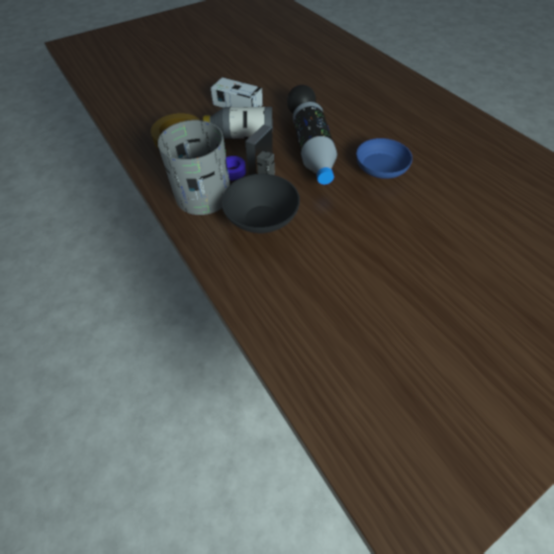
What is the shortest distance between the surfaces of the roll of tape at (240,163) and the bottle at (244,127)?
6.5cm
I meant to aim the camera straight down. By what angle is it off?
35°
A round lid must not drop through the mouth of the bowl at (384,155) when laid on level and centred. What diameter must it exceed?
10.6cm
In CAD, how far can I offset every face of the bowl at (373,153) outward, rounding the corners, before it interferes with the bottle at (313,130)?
4.1cm
